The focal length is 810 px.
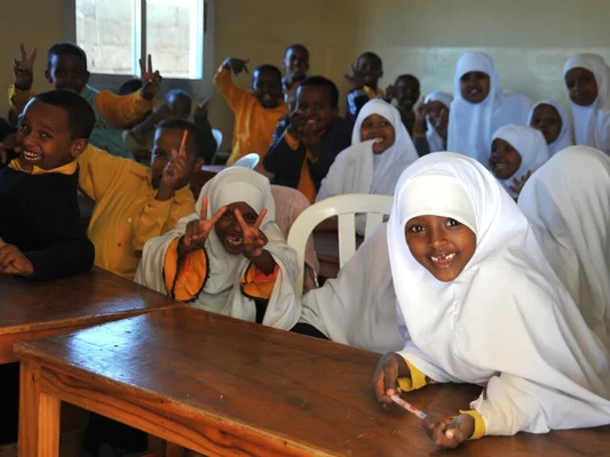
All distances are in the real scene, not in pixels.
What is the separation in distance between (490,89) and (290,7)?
303cm

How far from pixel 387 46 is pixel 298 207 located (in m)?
4.79

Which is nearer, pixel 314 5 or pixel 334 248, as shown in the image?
pixel 334 248

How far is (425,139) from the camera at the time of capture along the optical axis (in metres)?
6.26

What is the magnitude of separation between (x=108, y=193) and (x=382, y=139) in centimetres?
177

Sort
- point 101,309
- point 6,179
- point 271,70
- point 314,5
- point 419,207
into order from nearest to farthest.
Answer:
point 419,207 < point 101,309 < point 6,179 < point 271,70 < point 314,5

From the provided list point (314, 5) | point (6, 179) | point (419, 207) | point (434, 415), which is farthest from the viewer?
point (314, 5)

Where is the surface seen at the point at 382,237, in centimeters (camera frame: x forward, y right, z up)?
(251, 24, -3)

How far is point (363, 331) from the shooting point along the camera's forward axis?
2.45 metres

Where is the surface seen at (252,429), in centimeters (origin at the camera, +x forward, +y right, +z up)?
(141, -9, -35)

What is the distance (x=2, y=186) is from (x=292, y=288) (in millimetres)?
954

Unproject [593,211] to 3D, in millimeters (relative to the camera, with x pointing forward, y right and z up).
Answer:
(2692, 964, 55)

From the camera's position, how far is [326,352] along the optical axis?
1840 mm

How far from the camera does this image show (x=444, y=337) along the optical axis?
5.51 feet

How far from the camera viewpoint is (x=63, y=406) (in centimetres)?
239

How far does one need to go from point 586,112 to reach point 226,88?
2.61 metres

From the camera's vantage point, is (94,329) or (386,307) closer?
(94,329)

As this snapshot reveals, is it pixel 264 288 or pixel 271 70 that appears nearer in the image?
pixel 264 288

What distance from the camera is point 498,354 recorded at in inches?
62.3

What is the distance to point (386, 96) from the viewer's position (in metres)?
6.54

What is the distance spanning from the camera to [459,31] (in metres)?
6.96

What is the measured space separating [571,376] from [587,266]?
1.10 meters

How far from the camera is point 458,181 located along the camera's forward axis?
5.54 feet
